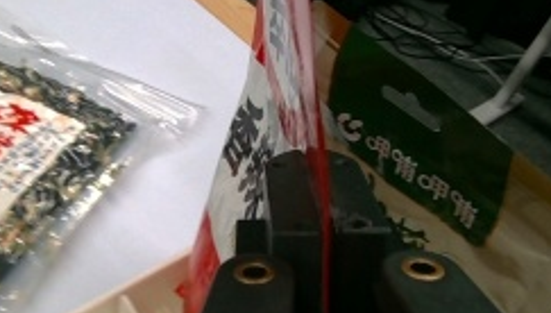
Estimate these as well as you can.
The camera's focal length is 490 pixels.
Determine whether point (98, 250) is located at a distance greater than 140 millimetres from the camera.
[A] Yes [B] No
[A] Yes
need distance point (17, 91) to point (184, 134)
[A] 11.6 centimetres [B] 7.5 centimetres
[A] 11.6 centimetres
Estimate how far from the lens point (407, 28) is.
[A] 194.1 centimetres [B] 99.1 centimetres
[A] 194.1 centimetres
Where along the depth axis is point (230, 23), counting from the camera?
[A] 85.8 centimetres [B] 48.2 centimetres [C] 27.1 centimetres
[B] 48.2 centimetres
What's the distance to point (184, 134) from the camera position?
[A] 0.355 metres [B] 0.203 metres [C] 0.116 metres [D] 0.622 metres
[A] 0.355 metres
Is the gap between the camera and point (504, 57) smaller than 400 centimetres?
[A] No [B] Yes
[B] Yes
